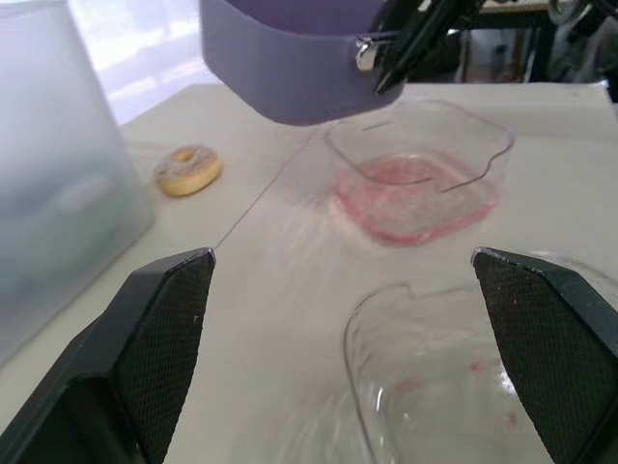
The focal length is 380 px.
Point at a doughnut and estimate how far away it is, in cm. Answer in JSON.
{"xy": [188, 169], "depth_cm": 46.1}
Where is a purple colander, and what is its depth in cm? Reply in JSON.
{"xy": [291, 68], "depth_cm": 23.7}
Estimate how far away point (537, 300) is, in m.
0.073
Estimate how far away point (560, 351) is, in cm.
6.8
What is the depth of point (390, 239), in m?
0.347
